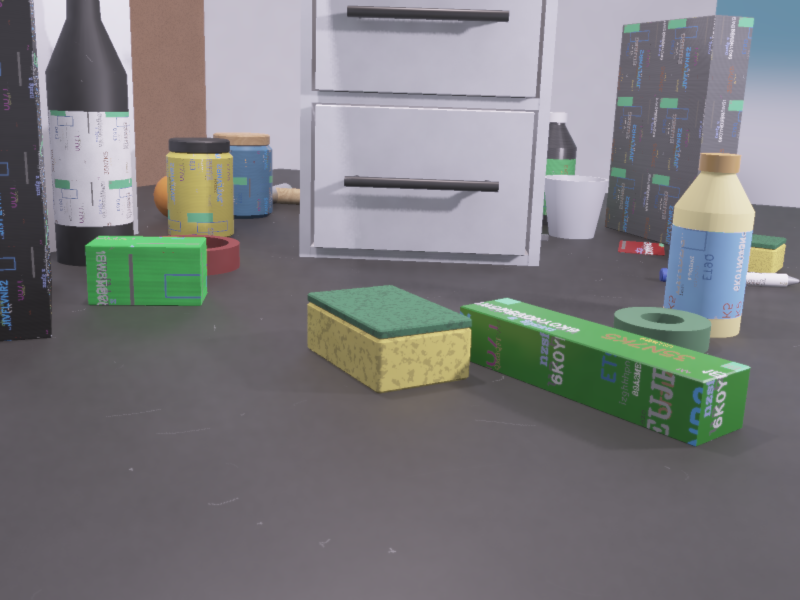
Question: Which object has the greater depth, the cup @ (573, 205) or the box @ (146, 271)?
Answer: The cup.

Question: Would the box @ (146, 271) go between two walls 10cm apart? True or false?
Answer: True.

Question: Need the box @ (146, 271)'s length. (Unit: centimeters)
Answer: Around 9.4cm.

